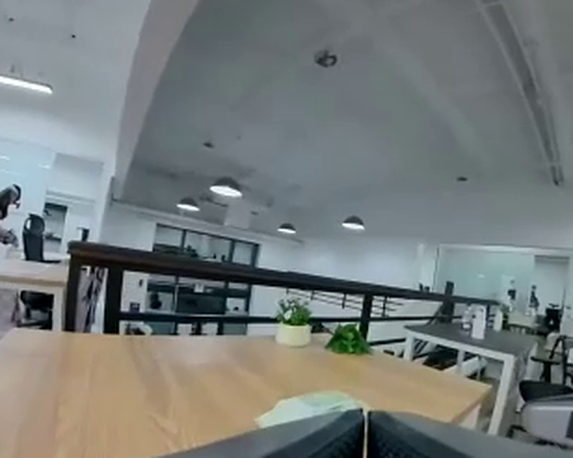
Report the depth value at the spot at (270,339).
104.1 centimeters
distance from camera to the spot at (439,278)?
530.8 centimeters
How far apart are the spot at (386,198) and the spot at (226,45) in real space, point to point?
439.2 centimeters
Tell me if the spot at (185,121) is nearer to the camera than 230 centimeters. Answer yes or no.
No
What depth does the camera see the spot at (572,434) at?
8.0 centimeters
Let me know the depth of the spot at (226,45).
318.6 centimeters
